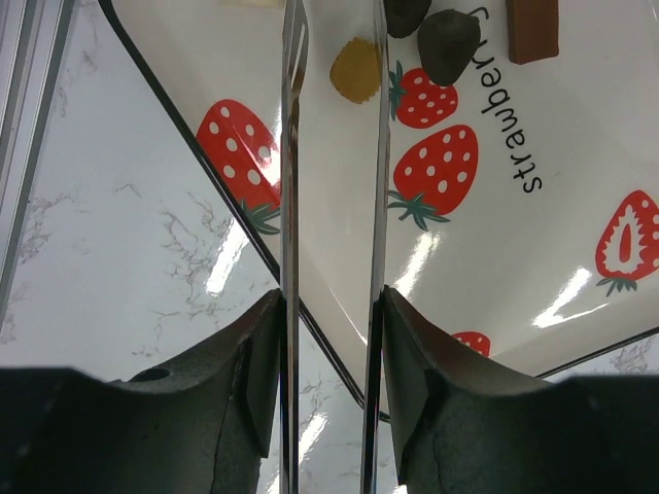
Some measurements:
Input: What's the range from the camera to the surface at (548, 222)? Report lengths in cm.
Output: 24.9 centimeters
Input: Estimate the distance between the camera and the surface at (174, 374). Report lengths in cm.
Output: 7.5 centimeters
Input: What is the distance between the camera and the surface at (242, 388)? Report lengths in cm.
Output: 8.1 centimeters
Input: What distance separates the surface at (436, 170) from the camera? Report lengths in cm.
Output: 23.9 centimeters
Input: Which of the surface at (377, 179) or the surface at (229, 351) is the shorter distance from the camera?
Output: the surface at (229, 351)
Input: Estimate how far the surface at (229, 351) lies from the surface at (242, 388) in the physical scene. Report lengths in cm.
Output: 1.0 centimeters
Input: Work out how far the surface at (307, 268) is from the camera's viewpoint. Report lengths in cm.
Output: 26.0 centimeters
